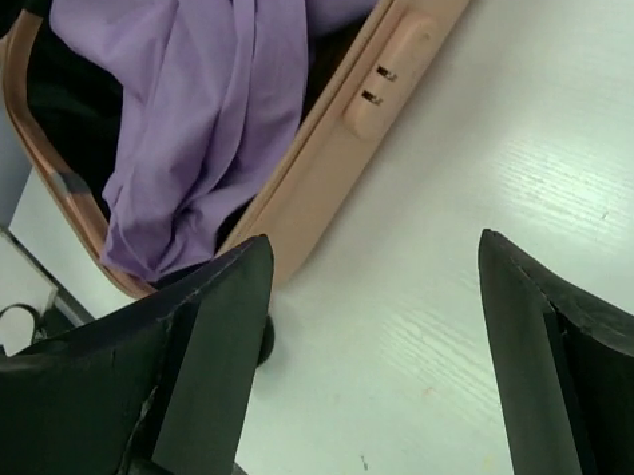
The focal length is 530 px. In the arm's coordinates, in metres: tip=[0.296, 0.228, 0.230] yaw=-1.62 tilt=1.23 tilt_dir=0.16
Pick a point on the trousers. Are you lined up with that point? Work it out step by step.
Trousers: at (217, 26)
Where the gripper would land, going straight down: (557, 293)
Error right in the image ~ -0.133 m
Error up in the image ~ 0.141 m
Image right, in the arm's axes = (cos(yaw), sin(yaw)) = (cos(-1.62), sin(-1.62)) = (-0.049, -0.999)
Image up, in the arm's axes = (-sin(yaw), cos(yaw)) = (0.999, -0.049)
Move = error right * image right + error up * image up = -0.133 * (-0.049, -0.999) + 0.141 * (0.999, -0.049) = (0.147, 0.126) m
New position = tip + move = (0.296, 0.228) + (0.147, 0.126) = (0.443, 0.354) m
Distance to move = sqrt(0.147**2 + 0.126**2) = 0.194 m
Lined up (within 0.02 m)? 0.194 >= 0.02, so no
